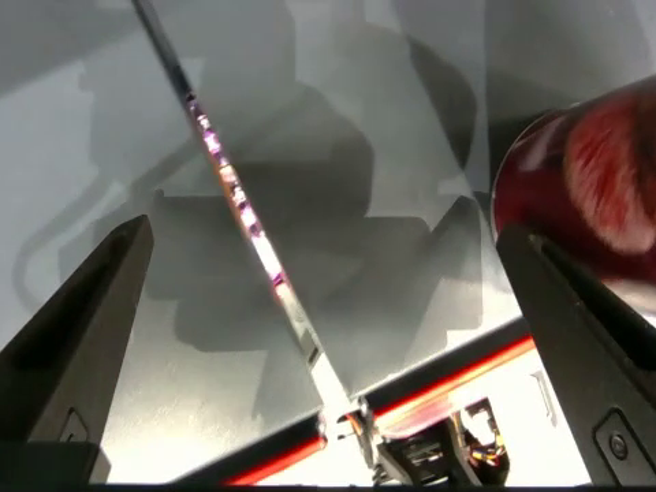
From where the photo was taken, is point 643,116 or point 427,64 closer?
point 643,116

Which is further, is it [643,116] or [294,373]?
[294,373]

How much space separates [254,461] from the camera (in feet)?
0.468

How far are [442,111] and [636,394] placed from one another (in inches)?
3.86

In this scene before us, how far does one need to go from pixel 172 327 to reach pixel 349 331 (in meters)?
0.057

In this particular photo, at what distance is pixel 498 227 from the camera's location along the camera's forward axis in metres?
0.147

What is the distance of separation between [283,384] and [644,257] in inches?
4.02

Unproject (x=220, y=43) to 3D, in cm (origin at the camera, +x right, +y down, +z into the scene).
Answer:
(-3.4, -6.4, 14.1)

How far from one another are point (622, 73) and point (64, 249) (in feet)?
0.627

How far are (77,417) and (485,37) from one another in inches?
6.15

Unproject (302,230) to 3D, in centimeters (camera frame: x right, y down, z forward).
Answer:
(-0.8, -0.5, 14.4)

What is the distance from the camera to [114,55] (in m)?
0.138

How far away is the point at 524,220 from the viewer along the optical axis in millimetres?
134

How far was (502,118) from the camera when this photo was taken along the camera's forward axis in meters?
0.151

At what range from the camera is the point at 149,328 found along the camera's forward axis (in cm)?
14.0

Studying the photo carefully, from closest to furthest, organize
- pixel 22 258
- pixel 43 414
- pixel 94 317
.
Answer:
pixel 43 414 → pixel 94 317 → pixel 22 258

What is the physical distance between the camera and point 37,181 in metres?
0.136

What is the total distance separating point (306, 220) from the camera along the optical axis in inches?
5.68

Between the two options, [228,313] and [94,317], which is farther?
[228,313]

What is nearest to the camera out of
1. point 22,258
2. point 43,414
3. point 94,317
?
point 43,414

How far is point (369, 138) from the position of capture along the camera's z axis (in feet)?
0.479

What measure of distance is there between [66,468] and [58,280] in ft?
0.314

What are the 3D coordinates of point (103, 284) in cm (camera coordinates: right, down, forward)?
(-5.0, 0.9, 9.5)
